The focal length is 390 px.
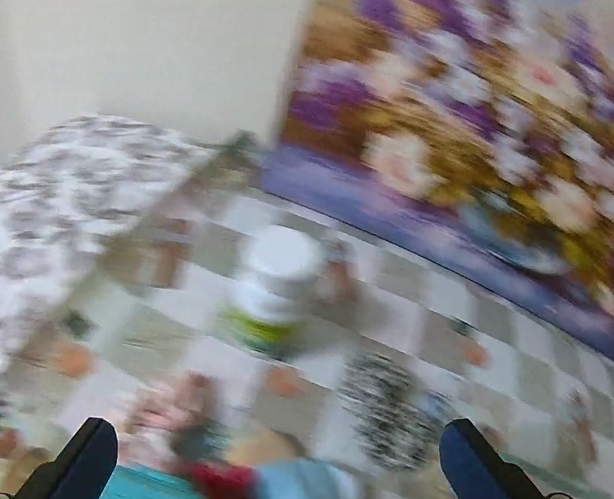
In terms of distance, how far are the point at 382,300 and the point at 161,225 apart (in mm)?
243

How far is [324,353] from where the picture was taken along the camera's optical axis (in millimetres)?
332

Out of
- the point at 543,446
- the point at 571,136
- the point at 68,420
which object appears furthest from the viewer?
the point at 571,136

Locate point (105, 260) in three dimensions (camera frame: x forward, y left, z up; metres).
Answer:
(0.320, 0.184, -0.005)

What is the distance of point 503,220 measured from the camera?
0.41 m

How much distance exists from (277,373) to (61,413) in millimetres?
180

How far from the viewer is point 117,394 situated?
25.5 centimetres

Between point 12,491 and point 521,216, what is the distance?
1.820 ft

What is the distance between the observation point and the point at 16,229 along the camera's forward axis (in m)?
0.36

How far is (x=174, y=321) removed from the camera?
0.32 metres

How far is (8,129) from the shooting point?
706mm

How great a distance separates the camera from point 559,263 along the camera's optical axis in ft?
1.33

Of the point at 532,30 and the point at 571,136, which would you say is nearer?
the point at 532,30

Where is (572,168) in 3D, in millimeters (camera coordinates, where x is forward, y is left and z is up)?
(360, -304, 106)

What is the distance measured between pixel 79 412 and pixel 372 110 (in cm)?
40.8

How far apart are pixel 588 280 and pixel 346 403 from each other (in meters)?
0.36

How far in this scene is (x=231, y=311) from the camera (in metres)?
0.34

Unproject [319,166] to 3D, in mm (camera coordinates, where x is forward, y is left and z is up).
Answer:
(452, -16, 100)

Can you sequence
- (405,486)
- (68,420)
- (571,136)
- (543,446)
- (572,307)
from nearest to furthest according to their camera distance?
1. (68,420)
2. (405,486)
3. (543,446)
4. (571,136)
5. (572,307)

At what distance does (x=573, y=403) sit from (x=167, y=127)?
69.6 cm

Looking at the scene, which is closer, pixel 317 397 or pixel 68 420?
pixel 68 420

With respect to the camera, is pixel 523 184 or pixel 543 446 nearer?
pixel 543 446

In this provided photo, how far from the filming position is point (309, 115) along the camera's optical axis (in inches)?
16.91
